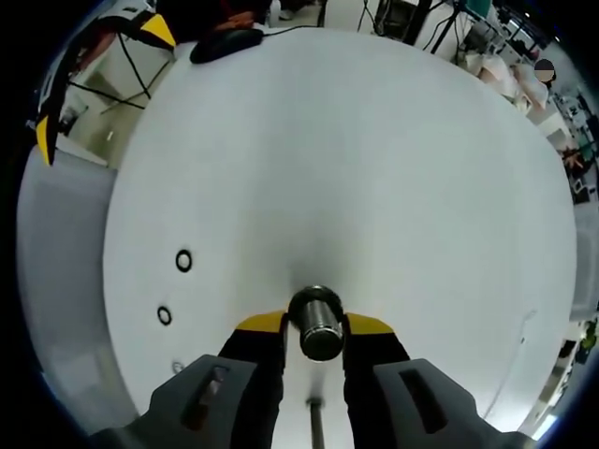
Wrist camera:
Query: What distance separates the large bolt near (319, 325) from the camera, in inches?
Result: about 3.0 inches
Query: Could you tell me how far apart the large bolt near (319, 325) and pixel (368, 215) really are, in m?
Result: about 0.097 meters
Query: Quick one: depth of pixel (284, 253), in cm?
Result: about 14.3 centimeters
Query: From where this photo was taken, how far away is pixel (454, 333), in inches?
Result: about 5.2 inches
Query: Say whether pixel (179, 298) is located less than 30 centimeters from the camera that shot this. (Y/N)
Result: Y
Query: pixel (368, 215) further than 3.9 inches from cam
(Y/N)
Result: Y
